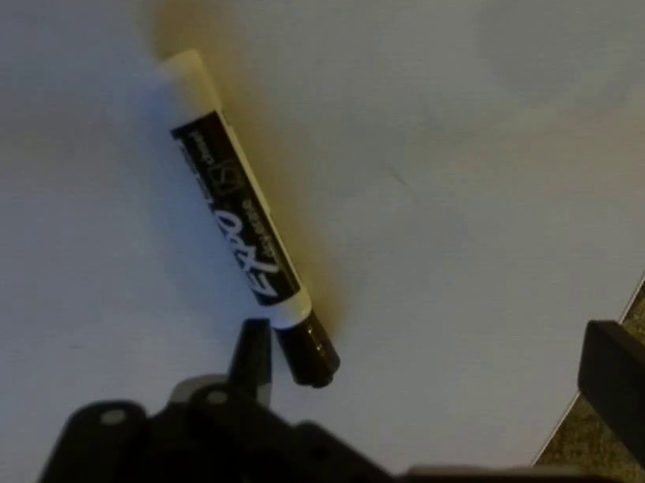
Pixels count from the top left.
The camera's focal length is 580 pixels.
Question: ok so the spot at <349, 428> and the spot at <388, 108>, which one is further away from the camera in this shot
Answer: The spot at <349, 428> is further.

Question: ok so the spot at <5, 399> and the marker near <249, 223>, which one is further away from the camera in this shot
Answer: The spot at <5, 399> is further.

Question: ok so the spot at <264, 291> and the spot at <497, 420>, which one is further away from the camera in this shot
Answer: The spot at <497, 420> is further.

